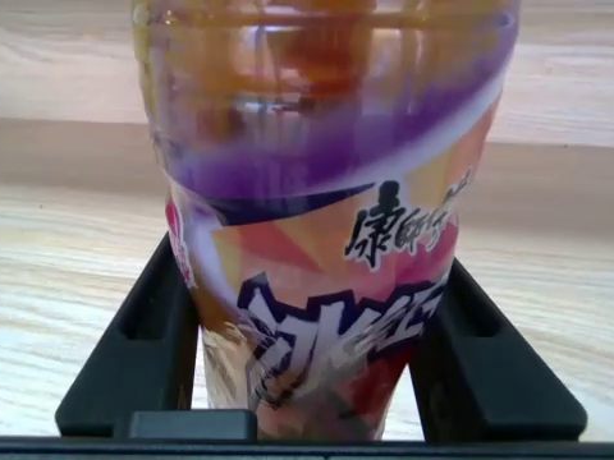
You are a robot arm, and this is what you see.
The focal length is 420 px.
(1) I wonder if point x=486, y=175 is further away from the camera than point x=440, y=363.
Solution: Yes
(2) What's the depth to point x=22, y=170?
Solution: 35.8 cm
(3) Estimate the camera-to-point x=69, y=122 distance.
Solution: 43.4 cm
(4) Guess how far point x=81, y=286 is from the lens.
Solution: 24.4 cm
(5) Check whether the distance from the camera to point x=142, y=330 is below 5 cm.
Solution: No
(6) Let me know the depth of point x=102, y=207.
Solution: 30.8 cm
